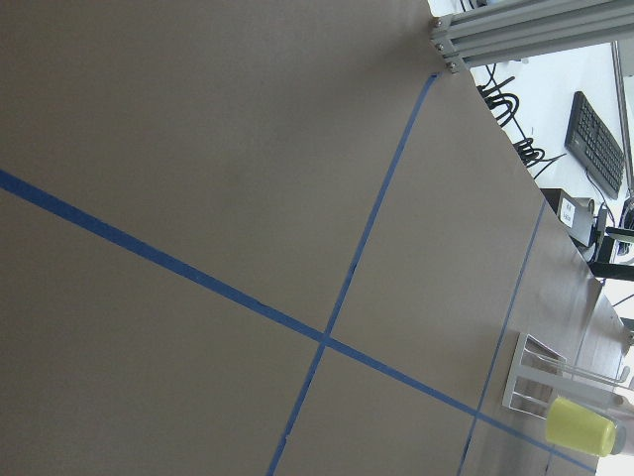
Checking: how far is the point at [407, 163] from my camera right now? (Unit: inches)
21.7 inches
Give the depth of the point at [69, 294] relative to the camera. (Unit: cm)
31.3 centimetres
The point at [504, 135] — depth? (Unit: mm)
709 millimetres
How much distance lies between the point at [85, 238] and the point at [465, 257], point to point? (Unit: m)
0.509 metres
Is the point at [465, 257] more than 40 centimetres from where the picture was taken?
Yes
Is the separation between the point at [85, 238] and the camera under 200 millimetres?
No
